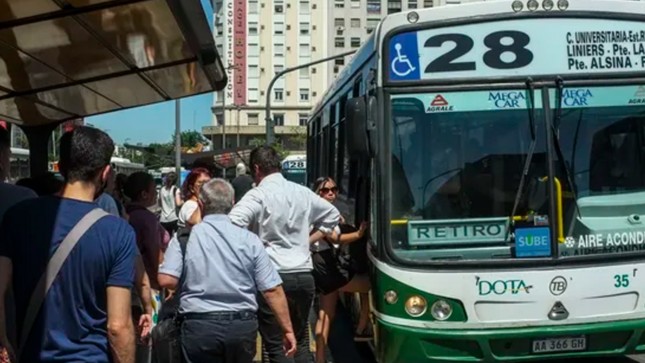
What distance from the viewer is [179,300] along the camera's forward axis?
460cm

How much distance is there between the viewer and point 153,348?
4736mm

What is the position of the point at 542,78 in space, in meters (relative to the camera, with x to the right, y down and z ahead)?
(1.70, -0.79, 6.36)

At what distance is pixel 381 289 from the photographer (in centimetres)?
617

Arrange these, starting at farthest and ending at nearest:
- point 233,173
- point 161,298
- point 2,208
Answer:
point 233,173
point 161,298
point 2,208

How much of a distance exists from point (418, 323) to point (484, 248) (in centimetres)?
76

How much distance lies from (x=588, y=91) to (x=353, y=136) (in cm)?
185

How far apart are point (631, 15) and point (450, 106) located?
64.9 inches

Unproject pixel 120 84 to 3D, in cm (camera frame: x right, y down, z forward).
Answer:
(-184, -89, 739)

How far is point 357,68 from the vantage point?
313 inches

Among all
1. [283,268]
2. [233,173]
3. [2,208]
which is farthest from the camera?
[233,173]

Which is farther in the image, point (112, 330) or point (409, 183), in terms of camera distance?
point (409, 183)

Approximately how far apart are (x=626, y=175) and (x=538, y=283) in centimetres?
120

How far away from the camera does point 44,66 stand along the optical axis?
246 inches

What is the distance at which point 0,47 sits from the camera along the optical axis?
5520 mm

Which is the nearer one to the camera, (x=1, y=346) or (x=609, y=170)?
(x=1, y=346)

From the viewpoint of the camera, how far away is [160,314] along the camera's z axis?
6.27 metres

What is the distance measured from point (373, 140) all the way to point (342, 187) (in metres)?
3.13

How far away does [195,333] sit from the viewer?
4.36m

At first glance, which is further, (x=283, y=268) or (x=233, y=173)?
(x=233, y=173)

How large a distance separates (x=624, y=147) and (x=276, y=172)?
274 centimetres

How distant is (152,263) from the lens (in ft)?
19.3

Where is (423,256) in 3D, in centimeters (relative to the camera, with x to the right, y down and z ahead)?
(76, 57, 620)
